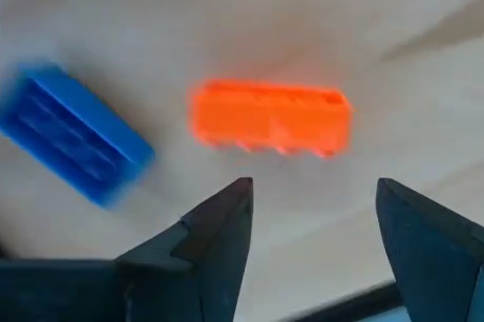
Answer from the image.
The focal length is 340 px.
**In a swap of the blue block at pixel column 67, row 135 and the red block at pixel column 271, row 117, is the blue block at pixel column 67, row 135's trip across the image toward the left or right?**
right

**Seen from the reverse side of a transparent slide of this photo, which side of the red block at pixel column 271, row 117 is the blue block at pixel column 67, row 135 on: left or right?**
right

